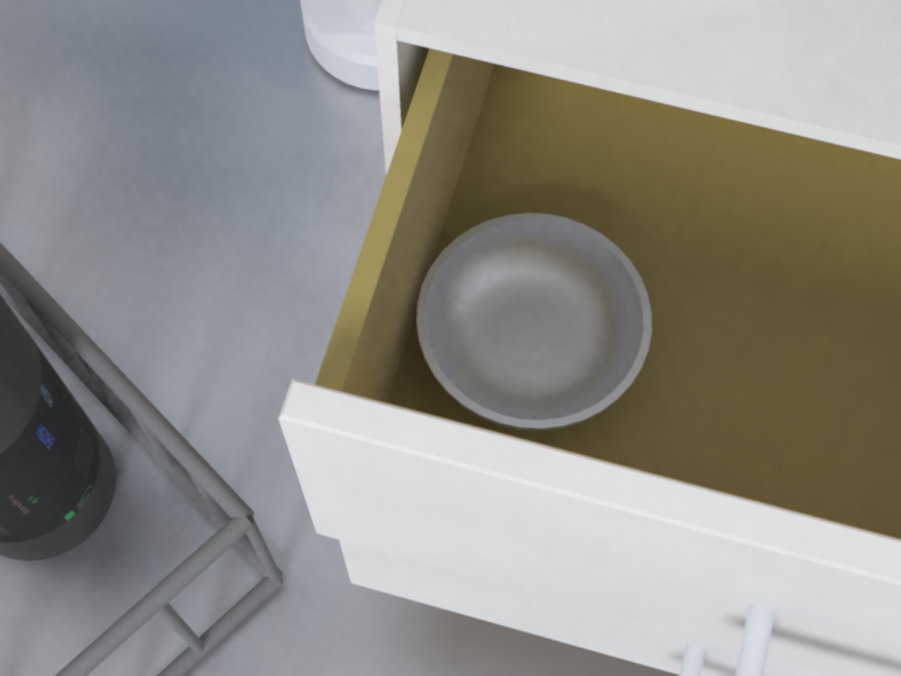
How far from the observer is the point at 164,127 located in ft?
2.833

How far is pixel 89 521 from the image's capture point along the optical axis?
74.5 centimetres

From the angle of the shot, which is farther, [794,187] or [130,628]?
[130,628]

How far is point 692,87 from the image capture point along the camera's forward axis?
40.0 cm

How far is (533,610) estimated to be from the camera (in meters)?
0.555

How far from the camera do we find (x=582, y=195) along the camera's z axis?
0.533 metres

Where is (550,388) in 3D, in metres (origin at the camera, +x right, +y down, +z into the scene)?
(0.037, 0.019, 0.497)

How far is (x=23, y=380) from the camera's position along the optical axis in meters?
0.602

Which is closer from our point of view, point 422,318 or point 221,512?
point 422,318

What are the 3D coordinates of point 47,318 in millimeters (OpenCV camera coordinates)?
(-200, -10, 669)

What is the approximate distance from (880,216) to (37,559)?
19.12 inches

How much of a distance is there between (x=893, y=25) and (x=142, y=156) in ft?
1.818

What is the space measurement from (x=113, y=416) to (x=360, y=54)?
0.269 m

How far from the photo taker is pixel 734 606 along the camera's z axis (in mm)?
416

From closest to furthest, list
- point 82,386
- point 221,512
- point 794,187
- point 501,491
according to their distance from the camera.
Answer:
point 501,491, point 794,187, point 221,512, point 82,386

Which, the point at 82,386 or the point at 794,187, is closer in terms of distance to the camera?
the point at 794,187

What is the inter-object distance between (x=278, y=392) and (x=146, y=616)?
208 mm

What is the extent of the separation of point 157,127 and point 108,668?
0.340m

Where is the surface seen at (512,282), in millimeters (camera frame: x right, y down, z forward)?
(24, -21, 513)

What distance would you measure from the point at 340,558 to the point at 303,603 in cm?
3.1

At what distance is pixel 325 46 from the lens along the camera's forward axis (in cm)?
85.0

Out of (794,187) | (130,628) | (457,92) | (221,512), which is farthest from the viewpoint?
(221,512)

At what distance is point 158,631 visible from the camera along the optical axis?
737 millimetres
